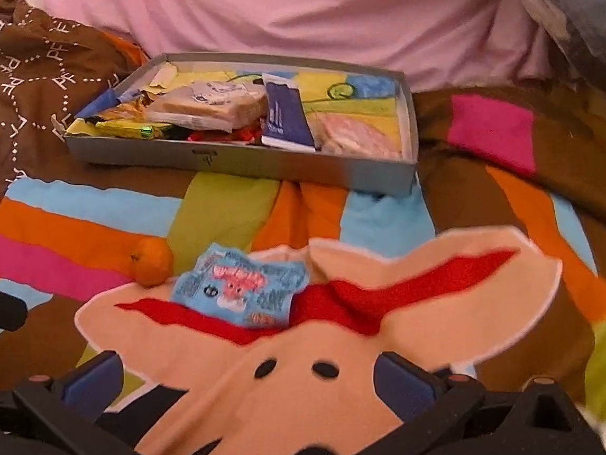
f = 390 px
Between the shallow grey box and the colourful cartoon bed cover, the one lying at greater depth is the shallow grey box.
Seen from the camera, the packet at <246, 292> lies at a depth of 25.9 centimetres.
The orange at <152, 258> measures 3.2 centimetres across.
